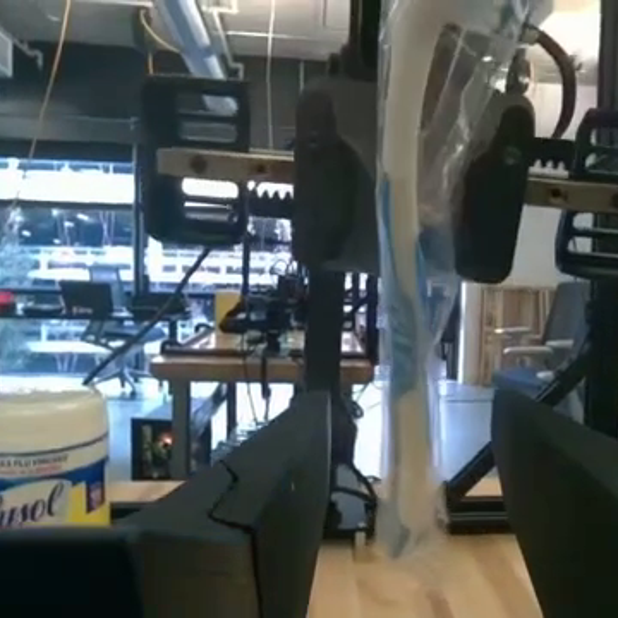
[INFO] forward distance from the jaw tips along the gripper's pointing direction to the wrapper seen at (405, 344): 1.0 cm
